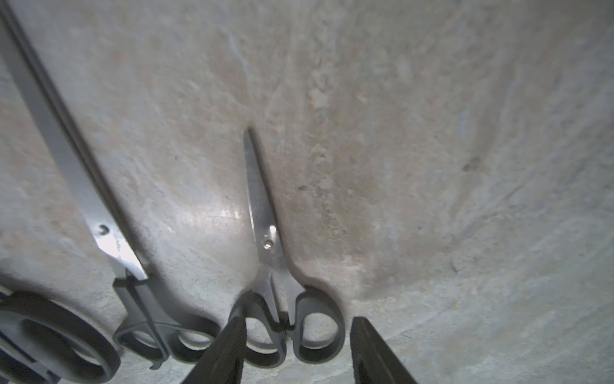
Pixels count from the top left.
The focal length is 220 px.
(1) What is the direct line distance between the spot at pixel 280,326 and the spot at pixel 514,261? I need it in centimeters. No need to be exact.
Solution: 11
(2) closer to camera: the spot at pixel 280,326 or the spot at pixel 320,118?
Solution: spot at pixel 320,118
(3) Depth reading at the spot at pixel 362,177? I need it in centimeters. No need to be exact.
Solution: 7
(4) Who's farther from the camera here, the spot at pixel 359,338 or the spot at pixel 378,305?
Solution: spot at pixel 378,305
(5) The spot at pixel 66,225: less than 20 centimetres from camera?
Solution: yes
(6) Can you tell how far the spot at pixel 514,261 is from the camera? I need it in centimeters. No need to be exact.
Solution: 9
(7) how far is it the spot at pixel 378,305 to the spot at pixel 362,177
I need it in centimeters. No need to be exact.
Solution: 7
